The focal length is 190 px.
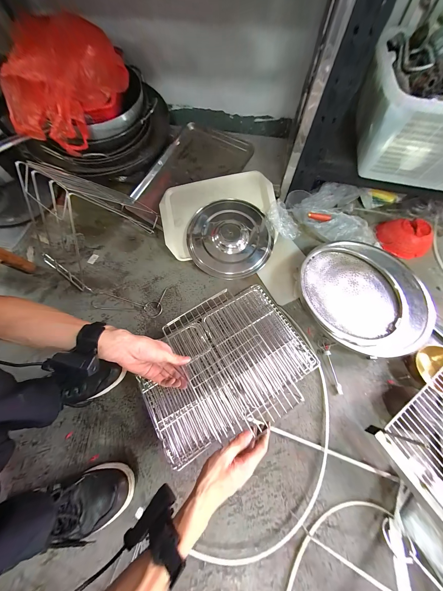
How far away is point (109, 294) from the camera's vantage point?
2.032 feet

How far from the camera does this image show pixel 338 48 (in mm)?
399

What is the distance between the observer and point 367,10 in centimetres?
37.8

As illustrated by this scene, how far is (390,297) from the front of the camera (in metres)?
0.578

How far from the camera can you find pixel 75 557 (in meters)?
0.381

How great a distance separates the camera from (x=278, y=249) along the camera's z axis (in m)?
0.708

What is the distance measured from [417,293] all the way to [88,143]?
1.205m

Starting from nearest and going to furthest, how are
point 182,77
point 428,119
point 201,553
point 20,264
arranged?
1. point 201,553
2. point 428,119
3. point 20,264
4. point 182,77

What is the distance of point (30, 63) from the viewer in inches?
20.22

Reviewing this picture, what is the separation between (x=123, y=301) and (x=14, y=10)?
3.645ft

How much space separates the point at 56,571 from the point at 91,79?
1208 millimetres

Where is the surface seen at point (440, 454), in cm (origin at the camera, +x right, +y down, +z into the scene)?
(48.5, 35.1, 41.3)

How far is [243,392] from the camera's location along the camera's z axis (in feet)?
1.445

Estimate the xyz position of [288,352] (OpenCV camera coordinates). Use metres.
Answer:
(0.167, 0.142, 0.468)

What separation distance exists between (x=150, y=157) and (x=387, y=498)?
49.59 inches

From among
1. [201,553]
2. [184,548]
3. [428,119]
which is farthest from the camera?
[428,119]

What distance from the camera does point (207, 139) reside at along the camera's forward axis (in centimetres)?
80.1

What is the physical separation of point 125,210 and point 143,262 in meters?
0.240

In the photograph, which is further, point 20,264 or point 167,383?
point 20,264

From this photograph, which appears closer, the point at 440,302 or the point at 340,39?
the point at 340,39

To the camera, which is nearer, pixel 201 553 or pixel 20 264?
pixel 201 553

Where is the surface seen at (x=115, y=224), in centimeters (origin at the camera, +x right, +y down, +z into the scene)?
(-42.8, -28.7, 75.8)

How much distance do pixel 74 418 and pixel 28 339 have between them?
0.284 metres
